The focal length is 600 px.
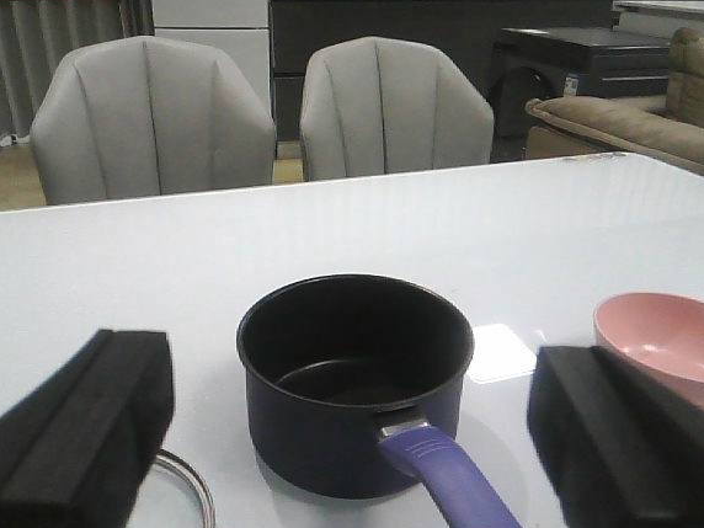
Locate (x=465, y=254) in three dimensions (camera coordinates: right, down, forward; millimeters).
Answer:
(143, -13, 757)

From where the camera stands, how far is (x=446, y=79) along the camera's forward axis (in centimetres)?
142.2

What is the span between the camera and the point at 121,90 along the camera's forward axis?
1.269 meters

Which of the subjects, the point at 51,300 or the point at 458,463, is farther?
the point at 51,300

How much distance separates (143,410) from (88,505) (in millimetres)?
18

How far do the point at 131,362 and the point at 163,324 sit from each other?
532 millimetres

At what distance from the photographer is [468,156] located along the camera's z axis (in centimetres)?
143.5

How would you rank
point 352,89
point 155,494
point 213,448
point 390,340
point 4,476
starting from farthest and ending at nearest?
1. point 352,89
2. point 390,340
3. point 213,448
4. point 155,494
5. point 4,476

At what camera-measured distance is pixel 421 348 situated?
498mm

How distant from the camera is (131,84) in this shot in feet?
4.205

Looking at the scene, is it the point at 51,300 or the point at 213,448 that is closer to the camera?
the point at 213,448

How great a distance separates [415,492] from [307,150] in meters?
0.984

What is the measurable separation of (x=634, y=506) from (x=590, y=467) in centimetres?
1.0

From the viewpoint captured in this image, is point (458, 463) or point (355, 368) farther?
point (355, 368)

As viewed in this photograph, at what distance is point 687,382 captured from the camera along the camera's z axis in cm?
44.2

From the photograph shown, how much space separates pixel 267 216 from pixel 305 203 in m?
0.072

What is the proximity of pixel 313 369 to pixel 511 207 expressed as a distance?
49.9 cm

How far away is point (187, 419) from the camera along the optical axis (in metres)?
0.482

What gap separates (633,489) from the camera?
0.075m

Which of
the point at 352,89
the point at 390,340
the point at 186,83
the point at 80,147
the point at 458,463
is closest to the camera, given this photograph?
the point at 458,463

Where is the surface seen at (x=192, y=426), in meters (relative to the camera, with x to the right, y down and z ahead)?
(-0.123, 0.125, 0.475)

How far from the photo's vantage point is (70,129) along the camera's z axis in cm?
118.9

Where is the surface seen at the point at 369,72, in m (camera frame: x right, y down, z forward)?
(0.043, -0.458, 1.423)
